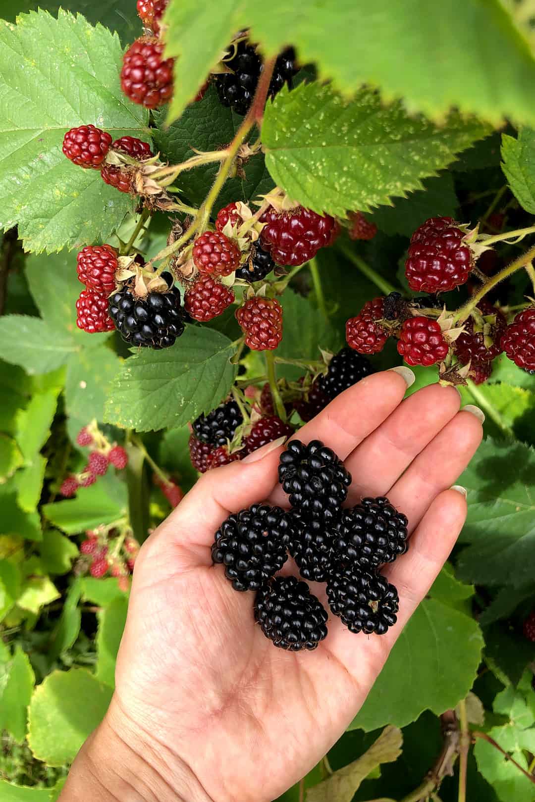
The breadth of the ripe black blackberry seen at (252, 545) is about 2.1 cm.
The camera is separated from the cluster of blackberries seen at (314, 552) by 18.4 cm.
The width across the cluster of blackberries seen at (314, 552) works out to 5.4 cm.
